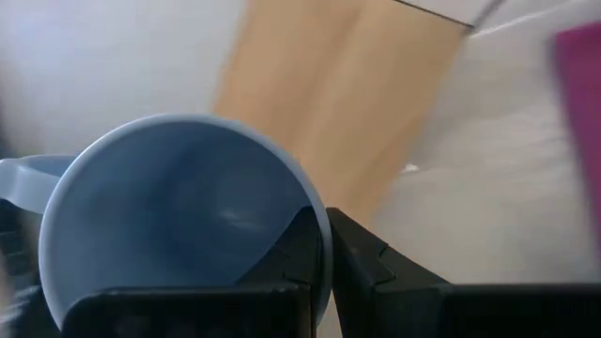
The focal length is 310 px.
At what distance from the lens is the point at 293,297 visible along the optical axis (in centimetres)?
3.5

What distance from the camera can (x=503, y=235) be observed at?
1.027ft

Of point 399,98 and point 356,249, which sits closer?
point 356,249

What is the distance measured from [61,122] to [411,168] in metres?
0.50

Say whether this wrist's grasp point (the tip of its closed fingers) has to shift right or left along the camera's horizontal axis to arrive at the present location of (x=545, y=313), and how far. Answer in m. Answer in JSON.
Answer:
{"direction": "right", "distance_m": 0.018}

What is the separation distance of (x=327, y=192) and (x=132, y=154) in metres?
0.22

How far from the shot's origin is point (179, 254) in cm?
13.3

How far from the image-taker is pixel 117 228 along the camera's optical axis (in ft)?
0.37

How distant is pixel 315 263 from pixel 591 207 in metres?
0.35

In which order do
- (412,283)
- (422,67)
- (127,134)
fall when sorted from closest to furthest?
(412,283)
(127,134)
(422,67)

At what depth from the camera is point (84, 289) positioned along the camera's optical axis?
0.10 meters

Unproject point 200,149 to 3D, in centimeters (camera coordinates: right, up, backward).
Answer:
(-4.1, 0.8, -12.6)

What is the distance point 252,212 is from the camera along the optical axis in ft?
0.47

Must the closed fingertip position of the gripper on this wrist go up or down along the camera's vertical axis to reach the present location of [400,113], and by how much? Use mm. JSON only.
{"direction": "up", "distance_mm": 70}

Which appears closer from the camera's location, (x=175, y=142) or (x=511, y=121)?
(x=175, y=142)

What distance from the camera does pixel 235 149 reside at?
0.438 ft

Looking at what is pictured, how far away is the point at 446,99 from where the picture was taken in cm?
30.4

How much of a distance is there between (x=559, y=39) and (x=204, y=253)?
13.62 inches

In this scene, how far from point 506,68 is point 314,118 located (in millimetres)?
190

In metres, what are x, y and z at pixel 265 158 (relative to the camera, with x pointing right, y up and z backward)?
(-0.015, 0.005, -0.137)

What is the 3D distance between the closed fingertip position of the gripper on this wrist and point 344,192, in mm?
194

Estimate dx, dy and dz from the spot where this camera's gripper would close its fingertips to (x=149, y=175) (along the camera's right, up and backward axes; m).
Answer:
(-0.068, 0.016, -0.008)

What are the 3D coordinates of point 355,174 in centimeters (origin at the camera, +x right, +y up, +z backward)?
(5.4, -0.4, -29.5)

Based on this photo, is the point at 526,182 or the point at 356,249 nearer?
the point at 356,249

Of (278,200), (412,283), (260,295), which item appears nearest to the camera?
(260,295)

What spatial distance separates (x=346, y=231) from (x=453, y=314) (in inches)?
1.93

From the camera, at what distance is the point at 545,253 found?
12.05 inches
